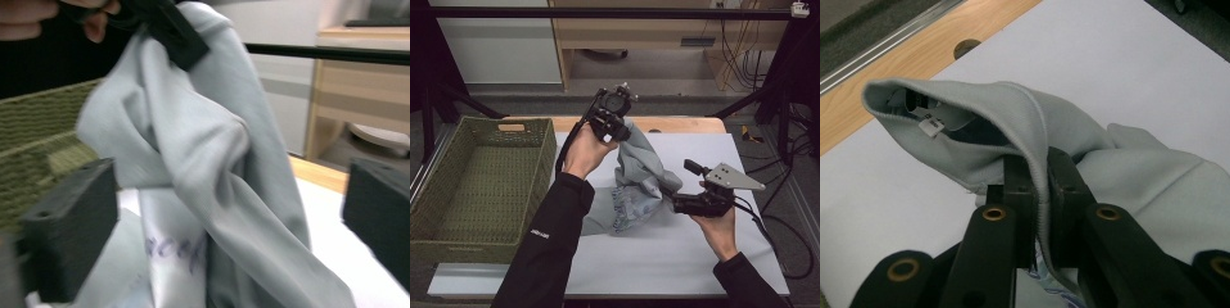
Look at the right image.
In the actual world, the white label at (928, 126) is how far from the surface at (1002, 104) (cm)? Digits only.
3.3
how far between the surface at (910, 34) and the surface at (871, 238)
Use cm. Digits only.
104.6
Depth to the white label at (928, 126), please. Use cm. Digits only.
10.6
Between the surface at (1137, 46) and the surface at (910, 34), how much farther out is the latter (cm)? Digits only.
71.0
Let me know whether the surface at (994, 53) is farther from the camera than 20 centimeters. Return a boolean.
True
Checking: how far is the surface at (866, 55) from the surface at (1148, 105) (cm)? Digits only.
111.6
does the surface at (871, 238) exceed 22 centimeters in distance from the camera
Return a boolean.
True
